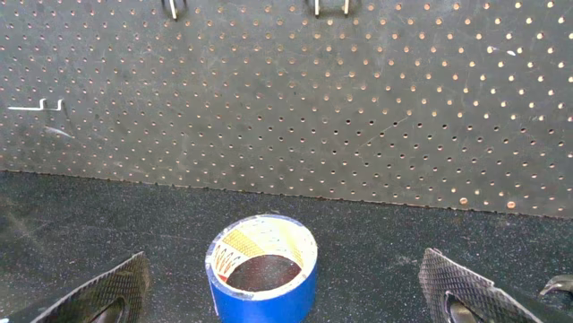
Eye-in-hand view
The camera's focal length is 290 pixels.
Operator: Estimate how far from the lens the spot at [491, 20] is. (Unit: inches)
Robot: Approximately 10.5 in.
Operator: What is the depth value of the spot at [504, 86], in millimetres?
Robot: 287 mm from the camera.
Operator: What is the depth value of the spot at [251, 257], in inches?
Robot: Its depth is about 11.1 in.
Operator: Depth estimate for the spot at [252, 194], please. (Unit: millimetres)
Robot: I'd say 392 mm.
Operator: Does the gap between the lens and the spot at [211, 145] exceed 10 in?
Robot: yes
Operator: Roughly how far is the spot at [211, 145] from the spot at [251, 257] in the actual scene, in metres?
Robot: I get 0.160 m.
